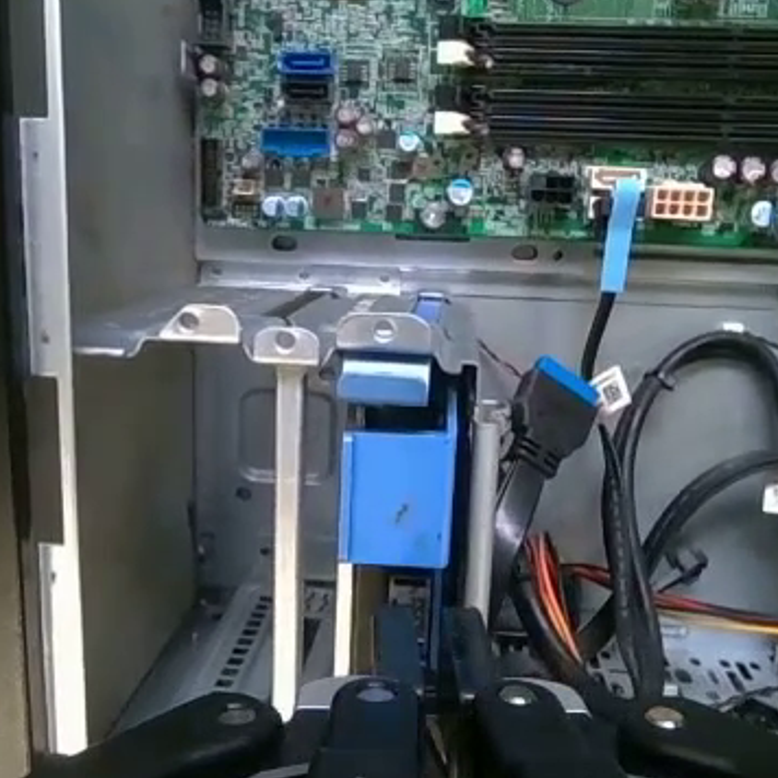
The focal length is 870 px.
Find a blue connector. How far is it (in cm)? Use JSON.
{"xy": [300, 143], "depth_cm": 29.2}
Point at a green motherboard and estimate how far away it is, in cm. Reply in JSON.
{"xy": [444, 51], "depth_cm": 26.8}
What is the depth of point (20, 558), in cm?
16.1
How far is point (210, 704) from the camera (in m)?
0.115
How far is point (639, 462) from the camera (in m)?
0.320
